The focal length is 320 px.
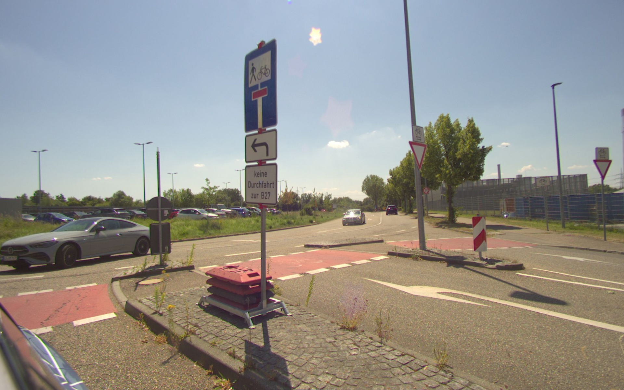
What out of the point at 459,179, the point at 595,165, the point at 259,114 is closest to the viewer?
the point at 259,114

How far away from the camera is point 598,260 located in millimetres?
7913

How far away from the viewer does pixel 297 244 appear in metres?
13.2

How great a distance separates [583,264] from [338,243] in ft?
20.7

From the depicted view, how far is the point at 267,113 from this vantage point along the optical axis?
349 centimetres

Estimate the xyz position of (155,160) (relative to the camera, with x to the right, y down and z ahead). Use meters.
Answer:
(-3.70, -0.81, 7.92)

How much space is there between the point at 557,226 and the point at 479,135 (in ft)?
23.0

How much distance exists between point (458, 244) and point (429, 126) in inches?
518

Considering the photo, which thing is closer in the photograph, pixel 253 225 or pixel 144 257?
pixel 144 257

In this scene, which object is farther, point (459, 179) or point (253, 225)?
point (253, 225)

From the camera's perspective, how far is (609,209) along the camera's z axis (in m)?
32.0

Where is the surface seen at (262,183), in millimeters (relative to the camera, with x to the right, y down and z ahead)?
(-479, -107, 3463)

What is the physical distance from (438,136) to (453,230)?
7.61 m

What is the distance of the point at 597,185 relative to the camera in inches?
617

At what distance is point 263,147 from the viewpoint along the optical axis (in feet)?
11.4

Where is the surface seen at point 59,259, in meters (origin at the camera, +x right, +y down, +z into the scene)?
(-6.85, 1.77, 8.96)

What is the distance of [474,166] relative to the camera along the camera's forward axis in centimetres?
2102

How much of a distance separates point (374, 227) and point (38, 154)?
49115 millimetres

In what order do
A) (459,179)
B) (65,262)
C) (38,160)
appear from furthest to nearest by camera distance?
(38,160), (459,179), (65,262)

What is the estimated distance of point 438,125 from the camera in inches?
898

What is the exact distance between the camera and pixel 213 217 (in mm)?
28807

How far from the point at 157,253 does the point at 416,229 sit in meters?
14.5

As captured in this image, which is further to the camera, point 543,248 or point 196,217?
point 196,217
